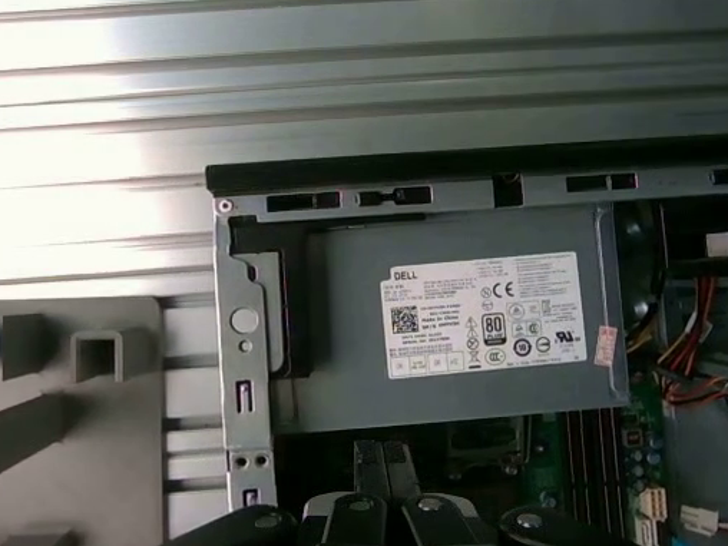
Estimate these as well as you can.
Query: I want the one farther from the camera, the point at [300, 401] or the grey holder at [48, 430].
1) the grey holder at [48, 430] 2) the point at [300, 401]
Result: 1
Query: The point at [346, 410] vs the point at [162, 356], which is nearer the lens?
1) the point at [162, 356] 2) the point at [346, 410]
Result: 2
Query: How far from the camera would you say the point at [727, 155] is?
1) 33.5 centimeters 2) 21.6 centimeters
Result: 2
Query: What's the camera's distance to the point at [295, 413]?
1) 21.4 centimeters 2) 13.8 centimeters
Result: 1
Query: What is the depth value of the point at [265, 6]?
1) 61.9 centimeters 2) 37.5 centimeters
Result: 2
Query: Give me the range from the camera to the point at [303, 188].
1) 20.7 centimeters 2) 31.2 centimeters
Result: 1
